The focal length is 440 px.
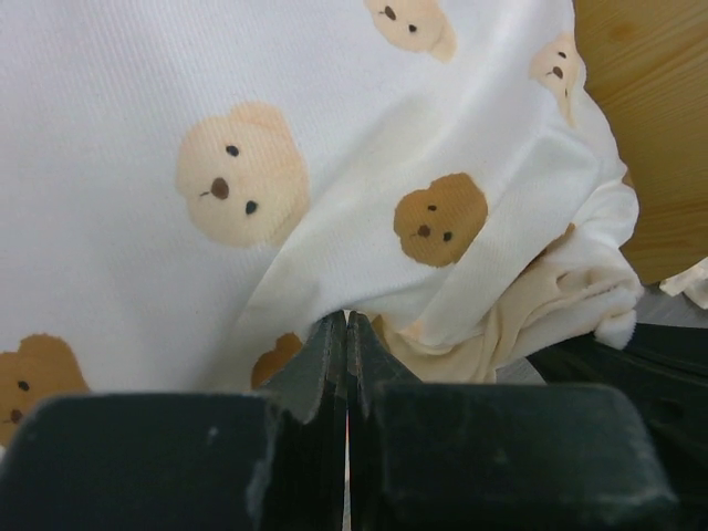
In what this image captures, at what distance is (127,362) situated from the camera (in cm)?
11.6

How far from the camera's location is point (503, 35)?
0.138 metres

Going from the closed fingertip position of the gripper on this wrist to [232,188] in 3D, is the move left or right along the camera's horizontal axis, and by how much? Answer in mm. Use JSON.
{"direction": "left", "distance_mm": 29}

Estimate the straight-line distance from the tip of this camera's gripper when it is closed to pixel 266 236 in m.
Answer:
0.045

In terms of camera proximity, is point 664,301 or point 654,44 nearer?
point 654,44

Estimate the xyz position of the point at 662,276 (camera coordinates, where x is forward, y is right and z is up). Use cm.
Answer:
(26.3, 18.8, -0.5)

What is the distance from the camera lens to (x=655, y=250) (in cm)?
25.9

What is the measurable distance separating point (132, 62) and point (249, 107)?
0.095 feet

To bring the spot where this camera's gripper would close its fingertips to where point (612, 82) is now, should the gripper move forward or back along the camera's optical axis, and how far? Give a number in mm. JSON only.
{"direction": "forward", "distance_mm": 91}

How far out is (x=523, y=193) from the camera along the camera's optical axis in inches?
5.64

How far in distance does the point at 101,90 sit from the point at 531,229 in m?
0.129

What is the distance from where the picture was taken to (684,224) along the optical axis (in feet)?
0.785

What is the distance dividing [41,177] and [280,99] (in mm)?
61

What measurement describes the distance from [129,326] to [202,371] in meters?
0.023

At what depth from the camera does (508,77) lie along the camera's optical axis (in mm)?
138

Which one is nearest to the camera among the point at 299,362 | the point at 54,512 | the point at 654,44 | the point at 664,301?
the point at 54,512

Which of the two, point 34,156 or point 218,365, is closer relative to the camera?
point 34,156

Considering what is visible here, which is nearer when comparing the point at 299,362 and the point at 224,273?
the point at 299,362

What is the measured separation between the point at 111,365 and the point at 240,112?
0.248ft

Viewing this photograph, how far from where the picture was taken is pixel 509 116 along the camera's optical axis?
13.8 cm

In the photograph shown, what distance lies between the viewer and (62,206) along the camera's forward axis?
105mm

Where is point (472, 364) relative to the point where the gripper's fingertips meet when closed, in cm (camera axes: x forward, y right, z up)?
(0.9, 4.6, -1.7)

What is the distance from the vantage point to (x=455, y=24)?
0.438 feet

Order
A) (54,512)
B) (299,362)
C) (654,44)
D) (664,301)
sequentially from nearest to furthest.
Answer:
(54,512) → (299,362) → (654,44) → (664,301)

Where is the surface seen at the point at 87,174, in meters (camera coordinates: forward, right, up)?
(0.105, -0.065, 0.023)

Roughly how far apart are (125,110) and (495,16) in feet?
0.373

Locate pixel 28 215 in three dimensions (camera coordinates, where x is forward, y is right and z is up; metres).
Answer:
(0.102, -0.078, 0.013)
